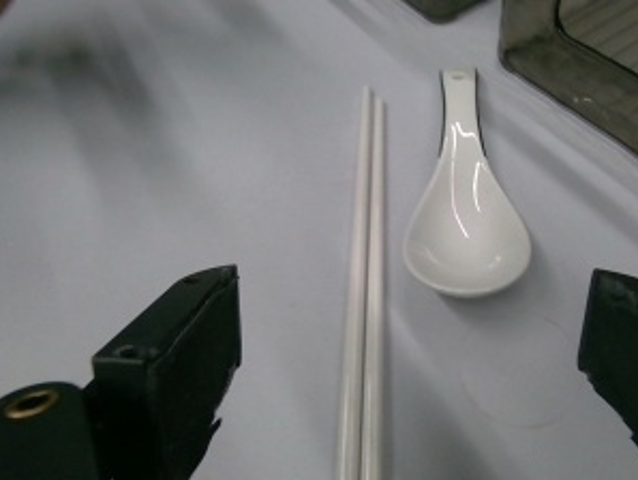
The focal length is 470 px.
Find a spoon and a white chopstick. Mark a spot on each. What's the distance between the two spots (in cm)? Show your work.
Spoon: at (465, 241), depth ≈ 17.5 cm
White chopstick: at (365, 431), depth ≈ 14.8 cm
Gap across the image ≈ 7.2 cm
Depth gap = 17.5 − 14.8 = 2.7 cm
Distance = √(gap across the image² + depth gap²) = √(7.2² + 2.7²) = 7.7 cm
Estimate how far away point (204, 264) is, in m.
0.19
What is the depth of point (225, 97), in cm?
24.7
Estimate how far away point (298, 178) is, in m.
0.21
